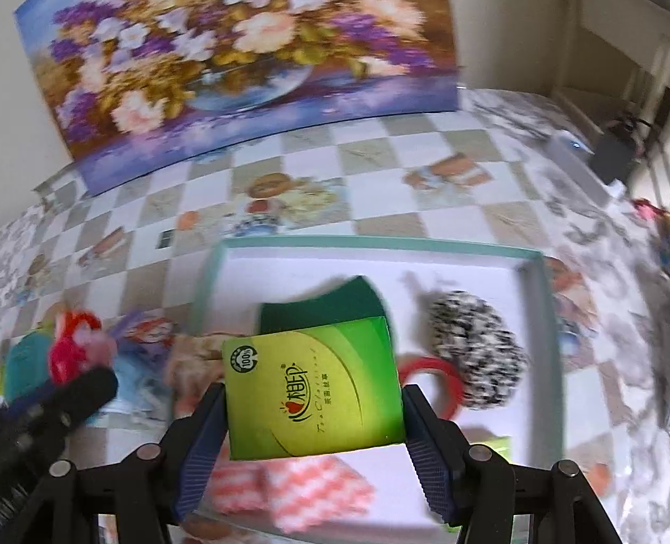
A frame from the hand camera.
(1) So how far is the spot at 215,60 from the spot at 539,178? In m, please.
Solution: about 0.417 m
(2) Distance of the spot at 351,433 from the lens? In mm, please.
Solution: about 95 mm
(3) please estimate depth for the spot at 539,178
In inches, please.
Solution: about 12.6 in
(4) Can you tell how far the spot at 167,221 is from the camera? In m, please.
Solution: about 0.352 m
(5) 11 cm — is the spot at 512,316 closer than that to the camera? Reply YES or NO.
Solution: NO
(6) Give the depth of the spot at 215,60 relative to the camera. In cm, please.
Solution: about 32.6 cm
